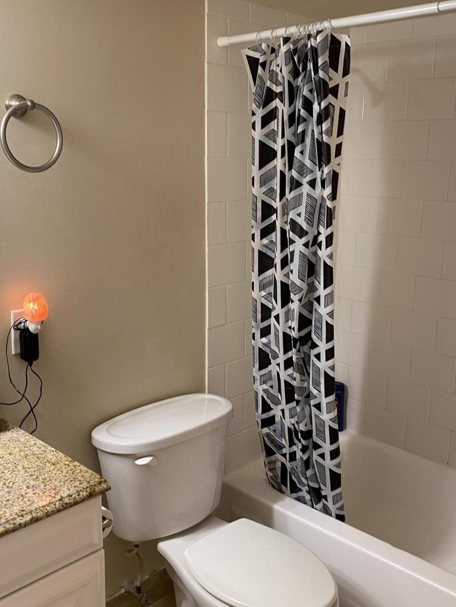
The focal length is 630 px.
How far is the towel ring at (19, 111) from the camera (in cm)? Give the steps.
Edges: (31, 99), (31, 173)
Actual size ≈ 19.0 cm
Size in pixels = 173 − 99 = 74 px
Distance from the camera = focal length × actual size ÷ size in pixels = 630 × 19.0 ÷ 74 = 161.8 cm
